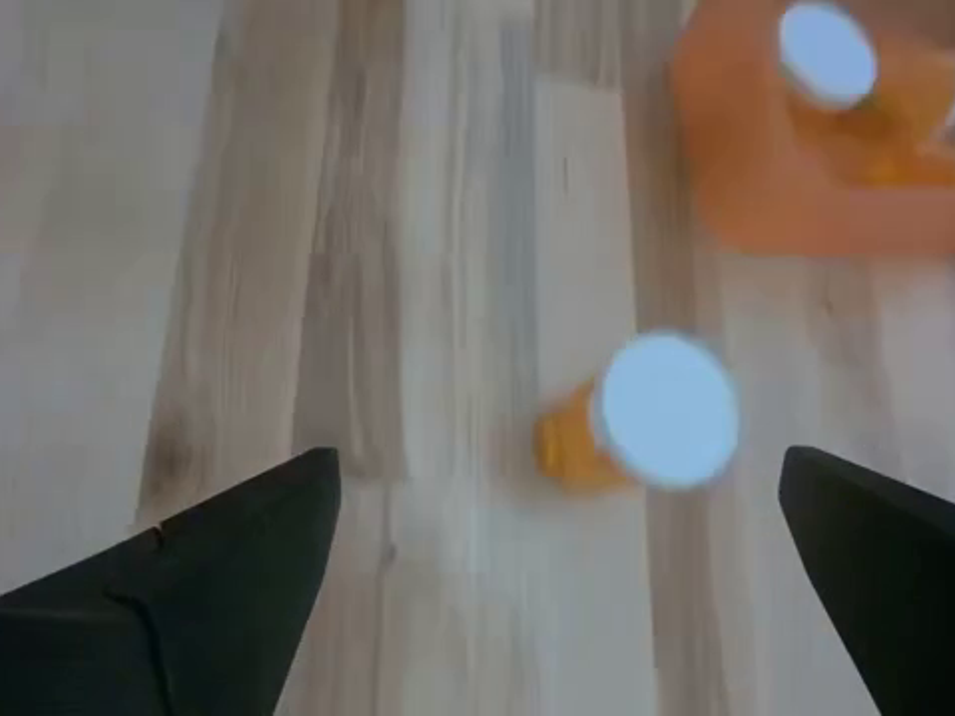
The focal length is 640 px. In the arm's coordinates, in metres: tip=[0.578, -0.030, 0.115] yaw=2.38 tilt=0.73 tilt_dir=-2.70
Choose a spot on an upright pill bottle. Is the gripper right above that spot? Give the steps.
Upright pill bottle: pixel (646, 421)
Where the gripper would land: (423, 518)
Error right in the image ≈ 0.050 m
Error up in the image ≈ 0.023 m
Image right, in the arm's axes = (cos(yaw), sin(yaw)) = (cos(2.38), sin(2.38)) = (-0.724, 0.690)
Image up, in the arm's axes = (-sin(yaw), cos(yaw)) = (-0.690, -0.724)
Move = error right × image right + error up × image up = 0.050 × (-0.724, 0.690) + 0.023 × (-0.690, -0.724) = (-0.052, 0.018) m
Goal = tip + move = (0.578, -0.030) + (-0.052, 0.018) = (0.526, -0.012) m
Length of the move = √((-0.052)² + 0.018²) = 0.055 m
Lined up (within 0.02 m)? 0.055 ≥ 0.02, so no
